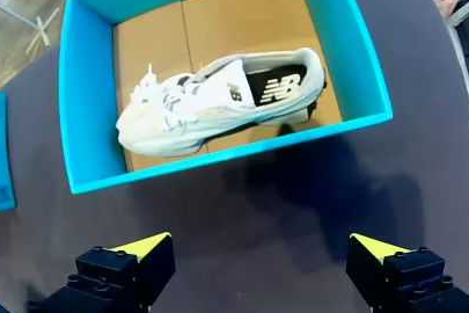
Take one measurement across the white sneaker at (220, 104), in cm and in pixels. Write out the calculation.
True size ~ 8.3 cm
Opposite edges: (213, 62), (226, 133)
Size in the image = sqrt((226 - 213)**2 + (133 - 62)**2) = 72 px
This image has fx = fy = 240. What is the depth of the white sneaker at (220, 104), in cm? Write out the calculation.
Distance = focal length * true size / size in the image = 240 * 8.3 / 72 = 27.7 cm
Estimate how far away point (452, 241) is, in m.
0.364
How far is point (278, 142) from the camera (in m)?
0.223
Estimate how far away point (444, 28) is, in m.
0.366
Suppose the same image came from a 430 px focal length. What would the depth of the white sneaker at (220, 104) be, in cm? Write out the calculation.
Distance = focal length * true size / size in the image = 430 * 8.3 / 72 = 49.6 cm
